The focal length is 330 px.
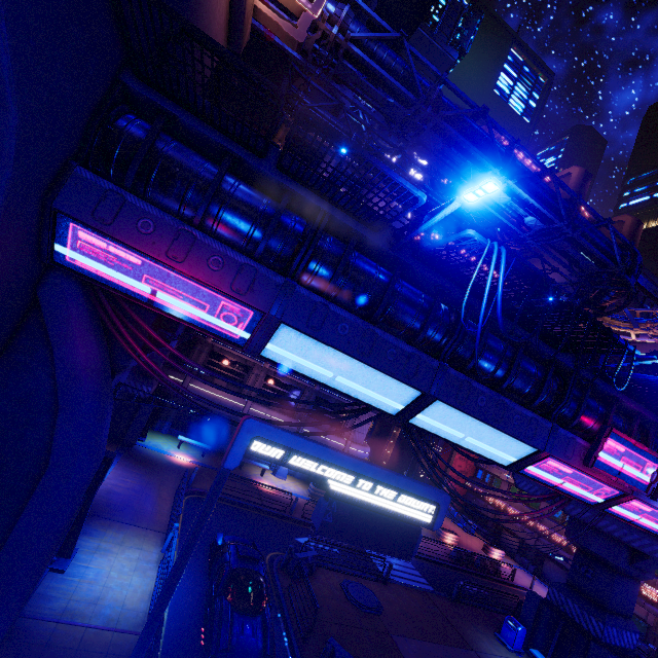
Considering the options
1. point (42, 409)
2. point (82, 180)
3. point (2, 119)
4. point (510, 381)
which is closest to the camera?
point (2, 119)

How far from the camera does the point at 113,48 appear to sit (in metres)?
6.16

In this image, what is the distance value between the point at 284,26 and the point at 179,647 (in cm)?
1997

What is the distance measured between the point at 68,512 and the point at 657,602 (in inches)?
1512

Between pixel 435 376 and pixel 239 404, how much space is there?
67.5 ft

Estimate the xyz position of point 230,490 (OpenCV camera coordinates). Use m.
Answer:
(-6.18, 10.20, 20.72)

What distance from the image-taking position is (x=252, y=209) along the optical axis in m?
7.85

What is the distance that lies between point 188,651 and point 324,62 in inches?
894

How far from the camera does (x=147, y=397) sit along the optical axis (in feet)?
70.0

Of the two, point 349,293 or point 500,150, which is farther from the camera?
point 500,150

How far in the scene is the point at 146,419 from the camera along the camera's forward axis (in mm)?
20828

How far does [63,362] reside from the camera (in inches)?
304

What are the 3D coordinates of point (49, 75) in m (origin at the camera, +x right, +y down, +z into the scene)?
(-4.34, -3.94, 5.11)

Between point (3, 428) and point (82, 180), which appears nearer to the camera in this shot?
point (82, 180)

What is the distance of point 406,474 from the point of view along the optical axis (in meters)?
46.0

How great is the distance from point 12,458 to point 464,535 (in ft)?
131

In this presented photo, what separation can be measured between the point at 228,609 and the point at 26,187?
1199 cm

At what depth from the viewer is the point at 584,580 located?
17328 millimetres

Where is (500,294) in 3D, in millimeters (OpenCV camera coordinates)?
(3626, -730, 6969)

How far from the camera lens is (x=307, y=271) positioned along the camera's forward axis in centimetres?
850

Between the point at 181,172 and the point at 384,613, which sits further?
the point at 384,613

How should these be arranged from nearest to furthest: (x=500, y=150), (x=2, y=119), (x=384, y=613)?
1. (x=2, y=119)
2. (x=384, y=613)
3. (x=500, y=150)

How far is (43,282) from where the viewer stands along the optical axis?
761 centimetres
